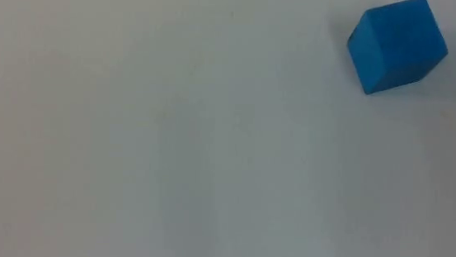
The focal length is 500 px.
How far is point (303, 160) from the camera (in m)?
0.396
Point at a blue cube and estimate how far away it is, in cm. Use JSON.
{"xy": [398, 45], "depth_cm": 37.3}
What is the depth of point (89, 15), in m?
0.421
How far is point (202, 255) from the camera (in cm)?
37.0
